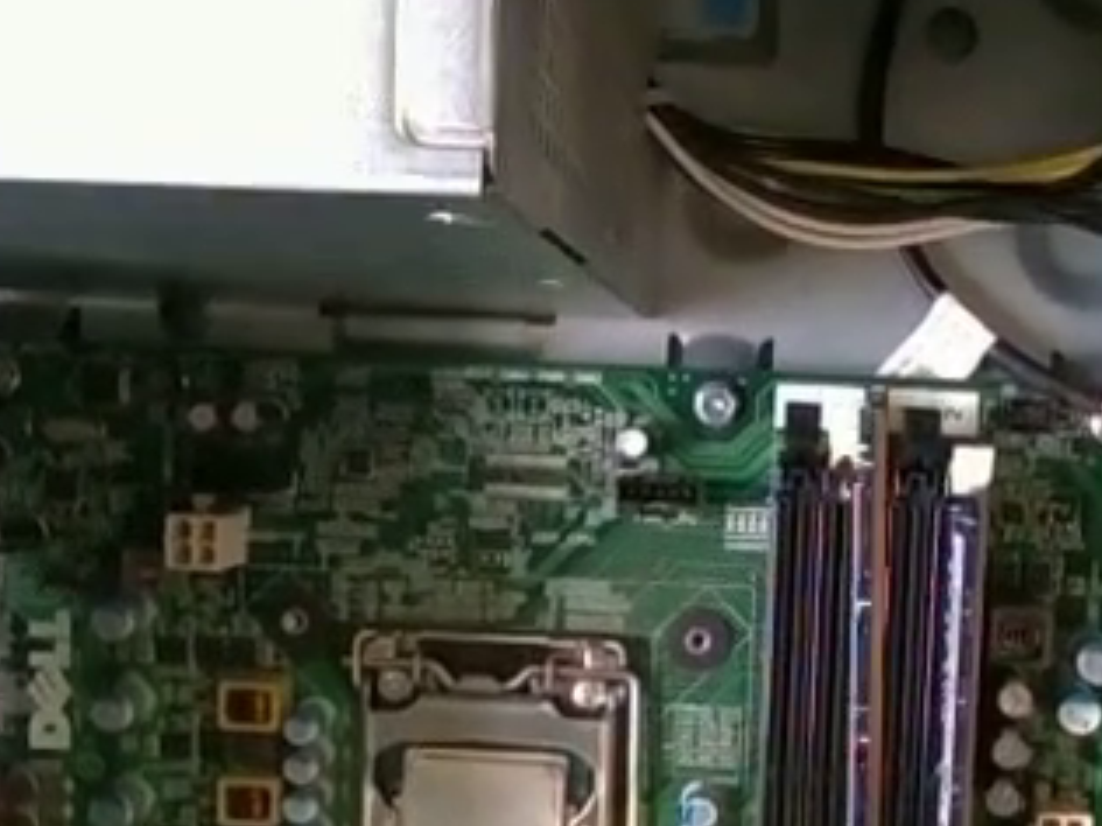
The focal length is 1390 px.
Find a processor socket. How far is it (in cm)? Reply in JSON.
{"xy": [505, 736], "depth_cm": 25.3}
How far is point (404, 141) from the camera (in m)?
0.109
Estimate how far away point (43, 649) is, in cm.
25.7
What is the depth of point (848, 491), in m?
0.246
